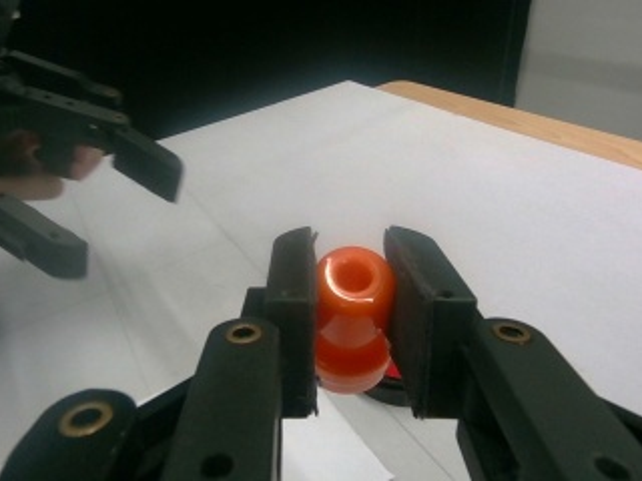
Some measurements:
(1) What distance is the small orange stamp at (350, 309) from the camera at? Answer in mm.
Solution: Estimated at 82 mm.
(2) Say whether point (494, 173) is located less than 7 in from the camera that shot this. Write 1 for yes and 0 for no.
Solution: 0
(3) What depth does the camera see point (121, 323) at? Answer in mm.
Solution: 268 mm from the camera.
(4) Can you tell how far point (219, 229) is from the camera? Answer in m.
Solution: 0.343 m from the camera.
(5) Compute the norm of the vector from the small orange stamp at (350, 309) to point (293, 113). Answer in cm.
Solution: I'd say 48.5 cm.
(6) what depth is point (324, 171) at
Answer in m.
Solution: About 0.405 m from the camera.
